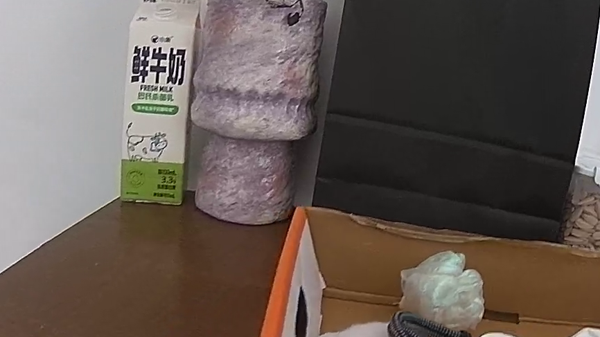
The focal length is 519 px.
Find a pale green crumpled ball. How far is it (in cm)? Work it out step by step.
Pixel: (446, 284)
Endpoints: (401, 284), (483, 294)
Span in the image = √((483 - 401)² + (294 - 284)²) = 83 px
True span ≈ 6.0 cm
Distance from the camera = focal length × true span / span in the image = 519 × 6.0 / 83 = 37.5 cm
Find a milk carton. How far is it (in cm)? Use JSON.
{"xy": [155, 101], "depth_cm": 53.3}
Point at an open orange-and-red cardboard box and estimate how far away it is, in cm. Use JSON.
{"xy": [289, 266], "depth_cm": 29.1}
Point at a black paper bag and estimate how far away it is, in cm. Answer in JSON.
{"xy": [455, 87], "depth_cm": 47.7}
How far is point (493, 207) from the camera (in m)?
0.501
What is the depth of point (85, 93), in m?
0.643
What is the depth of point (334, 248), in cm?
39.7
